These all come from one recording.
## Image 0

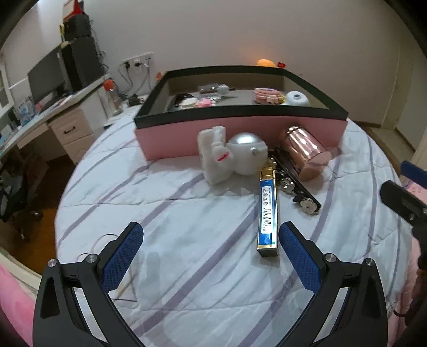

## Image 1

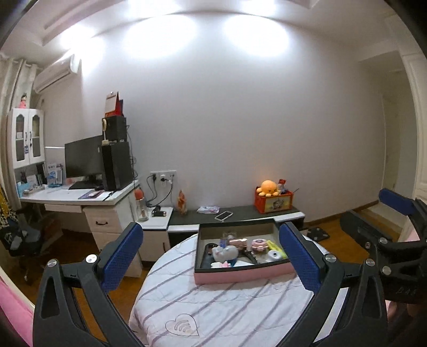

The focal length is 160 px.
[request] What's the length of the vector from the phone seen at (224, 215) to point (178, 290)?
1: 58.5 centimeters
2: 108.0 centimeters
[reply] 2: 108.0 centimeters
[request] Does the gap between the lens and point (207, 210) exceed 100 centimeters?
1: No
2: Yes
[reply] 2: Yes
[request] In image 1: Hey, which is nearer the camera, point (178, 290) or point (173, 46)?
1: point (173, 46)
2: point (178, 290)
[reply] 2: point (178, 290)
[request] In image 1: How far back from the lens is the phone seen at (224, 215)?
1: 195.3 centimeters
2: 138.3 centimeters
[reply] 2: 138.3 centimeters
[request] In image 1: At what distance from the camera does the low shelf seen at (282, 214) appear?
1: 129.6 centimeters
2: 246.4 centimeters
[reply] 1: 129.6 centimeters
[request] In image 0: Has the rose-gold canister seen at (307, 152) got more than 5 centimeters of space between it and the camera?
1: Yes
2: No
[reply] 1: Yes
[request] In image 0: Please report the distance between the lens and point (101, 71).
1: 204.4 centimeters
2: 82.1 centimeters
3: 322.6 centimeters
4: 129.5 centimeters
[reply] 2: 82.1 centimeters
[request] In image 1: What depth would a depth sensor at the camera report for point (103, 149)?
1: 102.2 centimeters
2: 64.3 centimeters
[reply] 1: 102.2 centimeters
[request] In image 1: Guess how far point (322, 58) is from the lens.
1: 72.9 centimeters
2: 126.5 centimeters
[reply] 2: 126.5 centimeters
